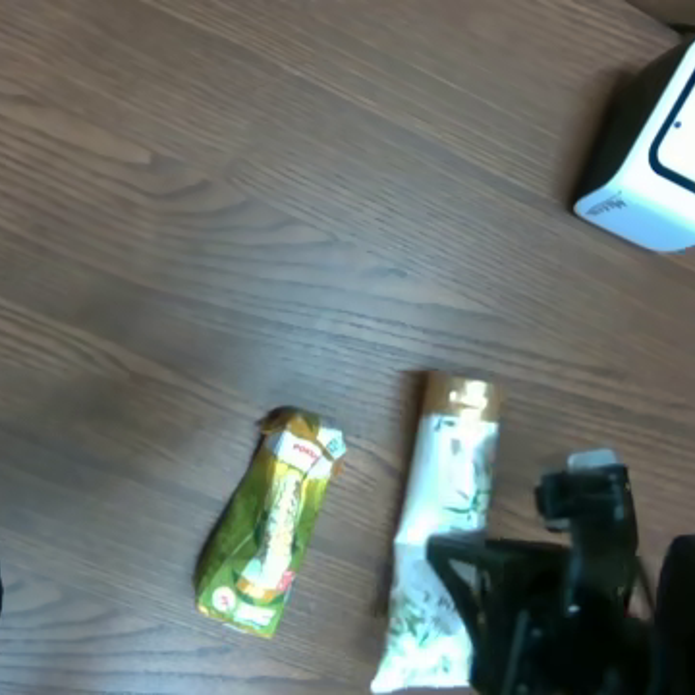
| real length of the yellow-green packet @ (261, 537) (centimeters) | 14 |
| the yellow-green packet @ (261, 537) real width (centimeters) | 5 |
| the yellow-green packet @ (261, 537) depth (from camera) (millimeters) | 379 |
